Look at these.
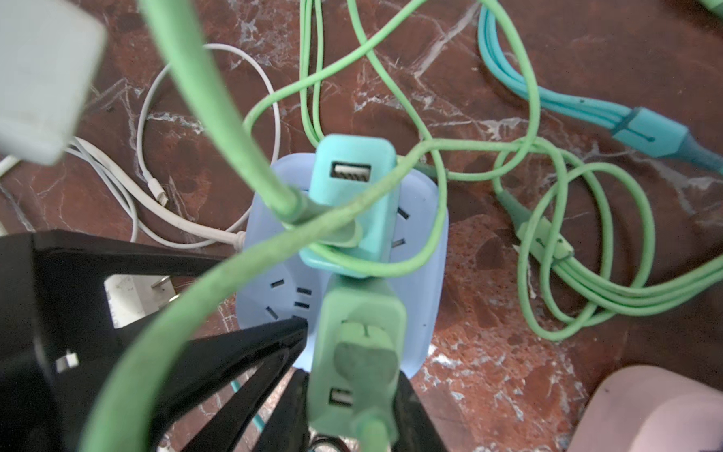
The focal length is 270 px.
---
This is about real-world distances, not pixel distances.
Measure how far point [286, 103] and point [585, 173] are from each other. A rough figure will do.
17 cm

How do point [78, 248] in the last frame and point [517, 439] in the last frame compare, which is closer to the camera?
point [78, 248] in the last frame

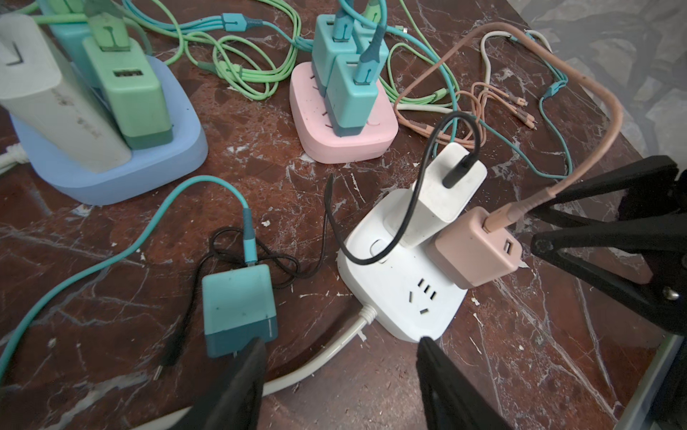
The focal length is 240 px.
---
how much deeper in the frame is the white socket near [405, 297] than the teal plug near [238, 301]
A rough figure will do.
3 cm

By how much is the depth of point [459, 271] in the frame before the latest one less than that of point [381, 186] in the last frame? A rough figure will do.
9 cm

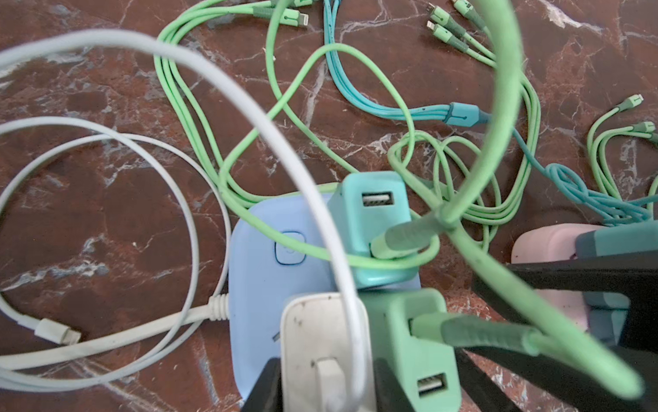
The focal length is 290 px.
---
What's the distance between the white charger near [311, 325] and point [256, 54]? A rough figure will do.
18 cm

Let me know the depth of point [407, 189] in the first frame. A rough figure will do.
12 cm

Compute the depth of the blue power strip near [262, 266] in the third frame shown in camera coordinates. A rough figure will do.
14 cm

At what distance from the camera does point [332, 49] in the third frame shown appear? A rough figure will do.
21 cm

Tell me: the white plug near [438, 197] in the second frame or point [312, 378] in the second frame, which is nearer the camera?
the white plug near [438, 197] in the second frame

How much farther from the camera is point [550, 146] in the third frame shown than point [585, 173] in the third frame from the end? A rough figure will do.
10 cm

